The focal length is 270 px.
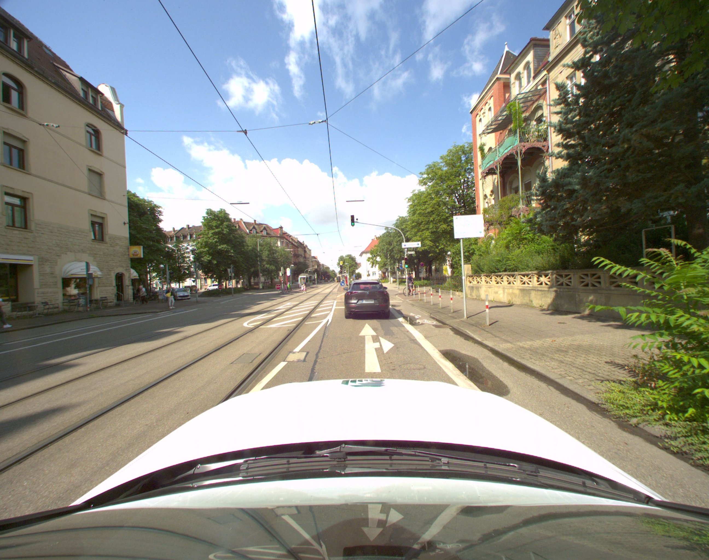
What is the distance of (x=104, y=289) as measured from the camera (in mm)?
20753

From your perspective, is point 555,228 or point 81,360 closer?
point 81,360

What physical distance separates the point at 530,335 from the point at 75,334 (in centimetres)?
1575

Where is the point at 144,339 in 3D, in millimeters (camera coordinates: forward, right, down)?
(7866, -6388, 1791)

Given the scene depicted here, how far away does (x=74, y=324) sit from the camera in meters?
13.5

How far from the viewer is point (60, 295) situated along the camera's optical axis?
17486mm

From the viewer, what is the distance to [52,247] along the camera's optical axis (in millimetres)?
17270

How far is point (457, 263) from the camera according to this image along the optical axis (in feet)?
57.7

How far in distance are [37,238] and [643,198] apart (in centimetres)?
2773

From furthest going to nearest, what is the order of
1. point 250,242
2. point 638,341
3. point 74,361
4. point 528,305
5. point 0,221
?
1. point 250,242
2. point 0,221
3. point 528,305
4. point 74,361
5. point 638,341

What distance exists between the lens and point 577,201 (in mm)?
6363

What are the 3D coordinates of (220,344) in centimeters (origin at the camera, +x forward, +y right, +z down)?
(664, -348, 164)

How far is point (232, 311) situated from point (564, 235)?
15.4 meters

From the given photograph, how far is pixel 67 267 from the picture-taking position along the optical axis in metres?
17.9

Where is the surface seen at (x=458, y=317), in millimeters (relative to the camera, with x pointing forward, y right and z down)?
(9302, 3467, 1362)

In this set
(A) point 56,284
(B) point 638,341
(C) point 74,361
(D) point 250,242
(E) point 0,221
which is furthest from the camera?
(D) point 250,242

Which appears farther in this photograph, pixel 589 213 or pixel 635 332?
pixel 589 213

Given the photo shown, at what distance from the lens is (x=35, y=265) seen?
1618cm

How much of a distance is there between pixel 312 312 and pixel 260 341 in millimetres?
5490

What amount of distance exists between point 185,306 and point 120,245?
7.84 m

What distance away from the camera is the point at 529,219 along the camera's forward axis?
28.5ft

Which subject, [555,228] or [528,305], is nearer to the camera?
[555,228]

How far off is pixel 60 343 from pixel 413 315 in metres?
12.1
